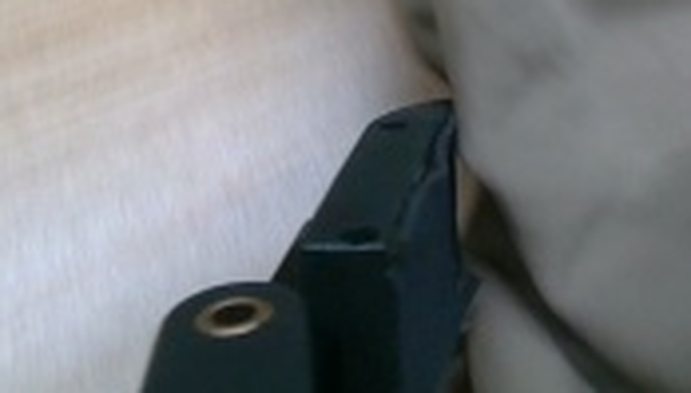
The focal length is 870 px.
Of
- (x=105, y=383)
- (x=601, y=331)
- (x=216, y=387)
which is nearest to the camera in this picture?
(x=216, y=387)

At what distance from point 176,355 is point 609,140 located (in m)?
0.05

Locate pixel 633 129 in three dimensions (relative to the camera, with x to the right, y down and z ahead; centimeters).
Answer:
(3.3, -0.8, 9.5)

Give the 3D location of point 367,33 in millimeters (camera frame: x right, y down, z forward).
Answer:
(4, -25, 133)

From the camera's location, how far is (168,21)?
134mm

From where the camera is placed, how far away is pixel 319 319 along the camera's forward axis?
0.245 feet

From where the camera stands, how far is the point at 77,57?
13.2cm

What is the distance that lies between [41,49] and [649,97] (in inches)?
3.36

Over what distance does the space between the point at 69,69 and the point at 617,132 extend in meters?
0.08

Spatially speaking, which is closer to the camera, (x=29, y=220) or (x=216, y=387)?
(x=216, y=387)

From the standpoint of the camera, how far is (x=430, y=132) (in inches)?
3.61

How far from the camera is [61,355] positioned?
0.12 metres

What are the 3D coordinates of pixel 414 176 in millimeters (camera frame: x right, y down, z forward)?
(7, -2, 84)

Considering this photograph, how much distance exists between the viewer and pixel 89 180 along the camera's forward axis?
125mm

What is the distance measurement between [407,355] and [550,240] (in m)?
0.03

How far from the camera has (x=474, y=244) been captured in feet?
0.32

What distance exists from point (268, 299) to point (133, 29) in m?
0.07

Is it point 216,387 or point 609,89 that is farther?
point 609,89

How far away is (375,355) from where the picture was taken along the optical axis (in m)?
0.07

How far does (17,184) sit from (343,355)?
0.218ft

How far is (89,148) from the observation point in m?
0.13

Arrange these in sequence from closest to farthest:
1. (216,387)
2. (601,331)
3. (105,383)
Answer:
(216,387)
(601,331)
(105,383)

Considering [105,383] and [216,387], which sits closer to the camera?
[216,387]
